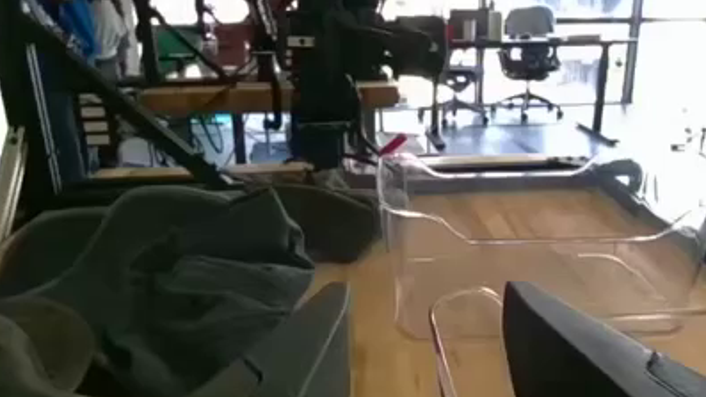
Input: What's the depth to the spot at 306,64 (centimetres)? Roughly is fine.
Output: 58 cm
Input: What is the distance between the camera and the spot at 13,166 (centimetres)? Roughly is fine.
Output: 68 cm
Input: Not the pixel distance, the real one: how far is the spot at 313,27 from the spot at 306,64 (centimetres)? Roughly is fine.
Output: 4 cm
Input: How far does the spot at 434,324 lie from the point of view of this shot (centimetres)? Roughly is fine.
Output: 43 cm
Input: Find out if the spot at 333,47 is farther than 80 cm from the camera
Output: no
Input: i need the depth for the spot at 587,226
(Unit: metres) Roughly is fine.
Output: 0.63 m
